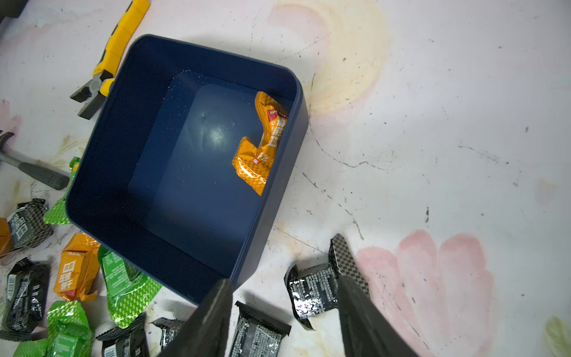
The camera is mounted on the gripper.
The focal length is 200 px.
left or right of the gripper, the green packet at pixel (131, 289)?
Answer:
Left
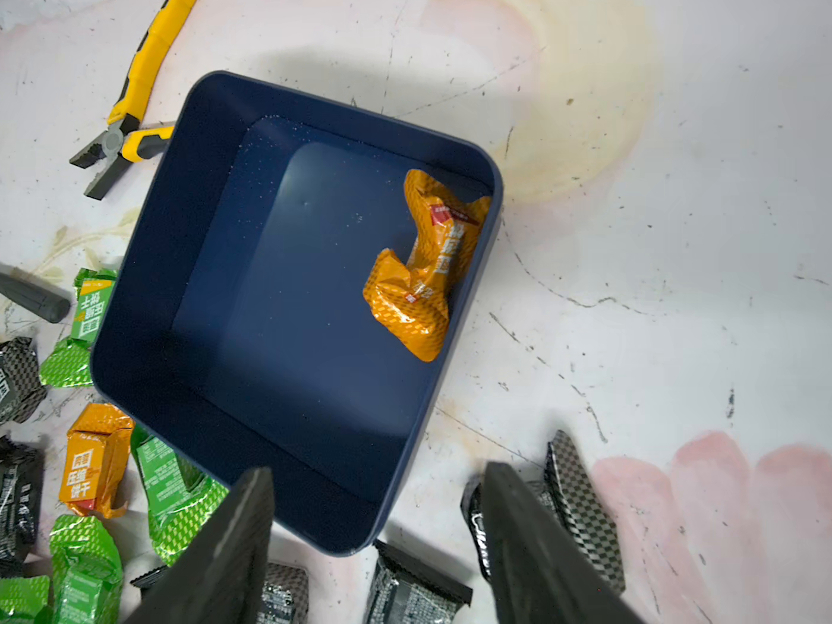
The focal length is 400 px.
left or right of the gripper, the orange packet at pixel (404, 293)?
Answer:
Right
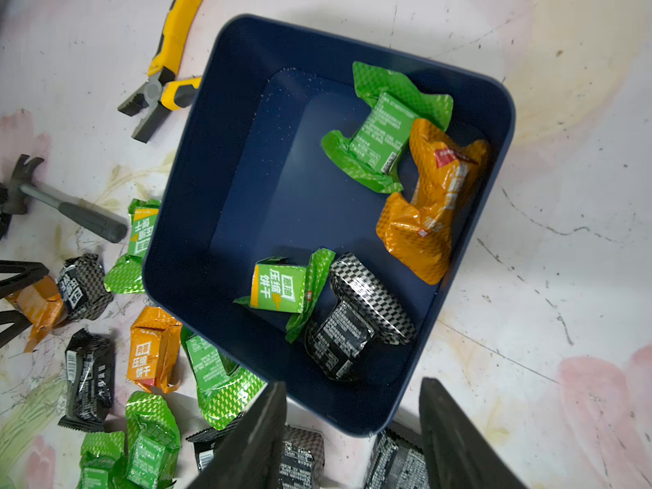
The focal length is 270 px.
left or right of the gripper, the small hammer?
Answer:
Left
